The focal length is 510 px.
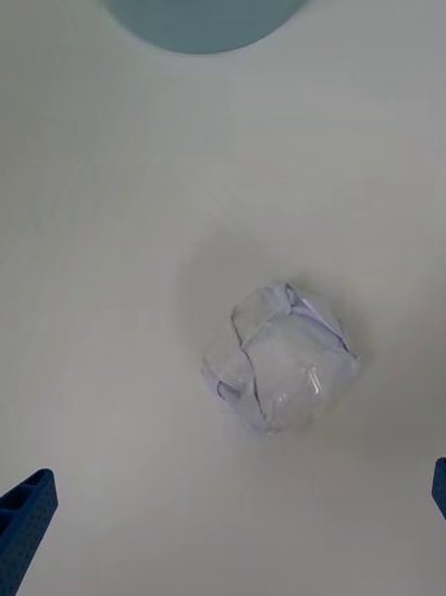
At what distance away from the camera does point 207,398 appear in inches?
11.72

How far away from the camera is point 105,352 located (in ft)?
1.007

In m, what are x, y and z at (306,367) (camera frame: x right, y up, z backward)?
(0.039, -0.033, -0.237)

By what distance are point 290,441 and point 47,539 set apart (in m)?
0.152

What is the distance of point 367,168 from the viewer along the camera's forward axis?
317mm

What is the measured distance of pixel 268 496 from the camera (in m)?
0.285

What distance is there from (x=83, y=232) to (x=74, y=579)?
205mm

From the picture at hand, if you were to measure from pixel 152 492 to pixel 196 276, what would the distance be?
5.09 inches

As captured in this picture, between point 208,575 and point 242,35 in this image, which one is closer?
point 208,575

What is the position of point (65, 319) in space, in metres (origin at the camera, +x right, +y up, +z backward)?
(-0.095, -0.013, -0.312)

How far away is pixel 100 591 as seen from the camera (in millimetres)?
282

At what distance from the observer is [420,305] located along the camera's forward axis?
0.299m

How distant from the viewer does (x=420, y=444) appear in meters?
0.285

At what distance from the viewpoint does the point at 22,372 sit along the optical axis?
308 mm

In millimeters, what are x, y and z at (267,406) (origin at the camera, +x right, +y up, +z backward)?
(20, -50, -232)

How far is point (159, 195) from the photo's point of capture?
0.322 m

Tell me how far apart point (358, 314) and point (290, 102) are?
140mm

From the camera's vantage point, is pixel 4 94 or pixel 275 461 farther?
pixel 4 94

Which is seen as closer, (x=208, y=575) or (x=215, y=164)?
(x=208, y=575)

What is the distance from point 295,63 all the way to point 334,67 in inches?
0.97

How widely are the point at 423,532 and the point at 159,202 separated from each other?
0.249 metres
